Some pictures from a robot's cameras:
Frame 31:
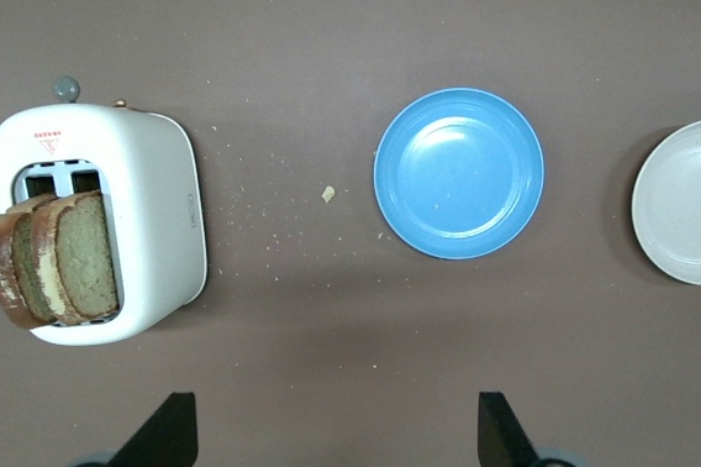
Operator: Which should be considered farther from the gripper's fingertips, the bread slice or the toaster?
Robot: The toaster
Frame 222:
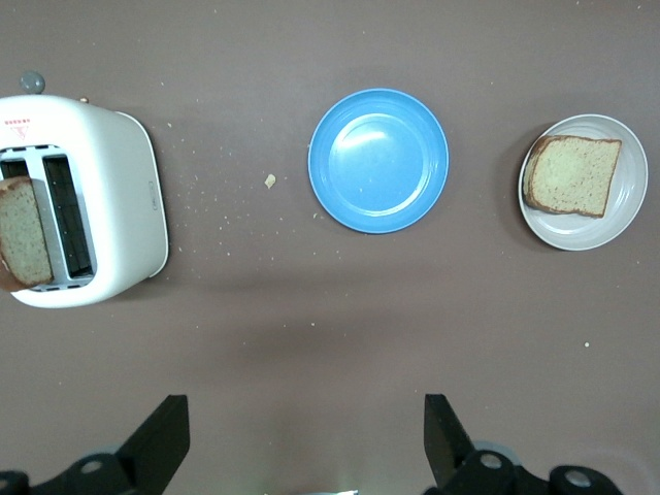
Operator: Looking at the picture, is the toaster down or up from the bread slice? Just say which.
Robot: Up
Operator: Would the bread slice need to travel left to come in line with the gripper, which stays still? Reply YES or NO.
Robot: NO
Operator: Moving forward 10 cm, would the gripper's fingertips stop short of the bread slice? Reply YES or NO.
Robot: YES
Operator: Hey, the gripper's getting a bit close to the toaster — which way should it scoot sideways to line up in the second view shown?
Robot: Left
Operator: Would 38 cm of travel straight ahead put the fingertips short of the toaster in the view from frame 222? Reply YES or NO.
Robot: NO
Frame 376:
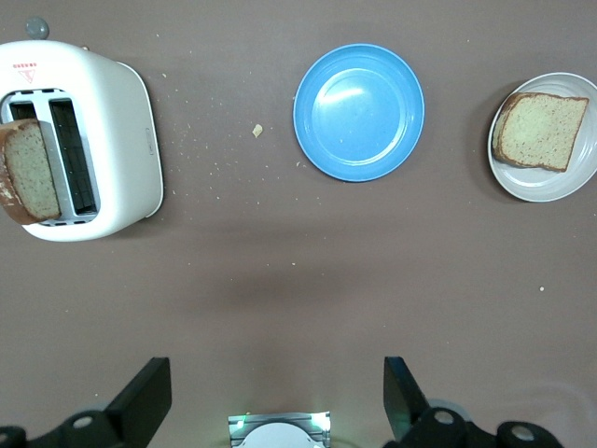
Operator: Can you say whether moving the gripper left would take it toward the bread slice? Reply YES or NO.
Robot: YES
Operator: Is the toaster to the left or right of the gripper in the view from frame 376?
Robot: Left
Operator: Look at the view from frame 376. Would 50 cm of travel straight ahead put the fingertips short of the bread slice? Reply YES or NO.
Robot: NO
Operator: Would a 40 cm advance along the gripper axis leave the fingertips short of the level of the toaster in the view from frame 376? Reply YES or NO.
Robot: NO
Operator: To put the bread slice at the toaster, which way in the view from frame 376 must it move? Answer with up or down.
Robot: Up
